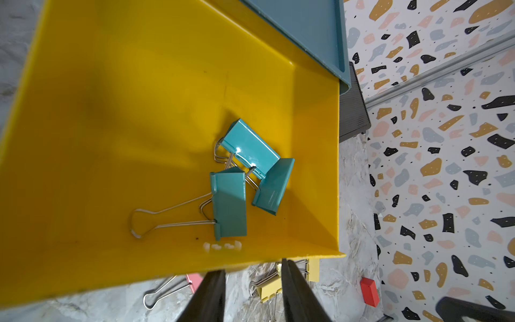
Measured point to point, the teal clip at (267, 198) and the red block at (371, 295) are 21.2 inches apart.
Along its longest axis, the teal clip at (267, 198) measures 1.9 inches.
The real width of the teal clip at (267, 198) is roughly 0.8 inches.
